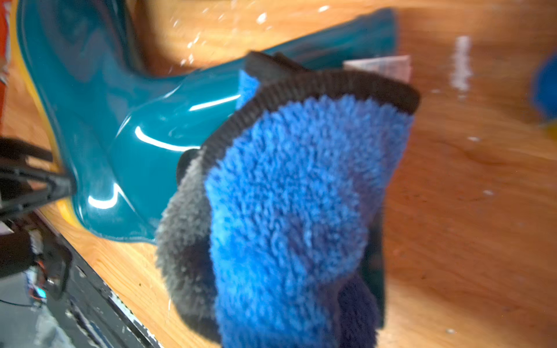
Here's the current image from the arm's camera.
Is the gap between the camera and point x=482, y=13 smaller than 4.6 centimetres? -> no
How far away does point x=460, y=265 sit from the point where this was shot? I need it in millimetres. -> It's about 109 millimetres away.
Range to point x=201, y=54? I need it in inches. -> The camera is 7.5 inches from point x=201, y=54.
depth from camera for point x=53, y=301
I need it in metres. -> Somewhere near 0.307 metres.
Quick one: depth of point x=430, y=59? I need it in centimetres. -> Maybe 11.6 centimetres.
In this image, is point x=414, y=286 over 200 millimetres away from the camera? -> no
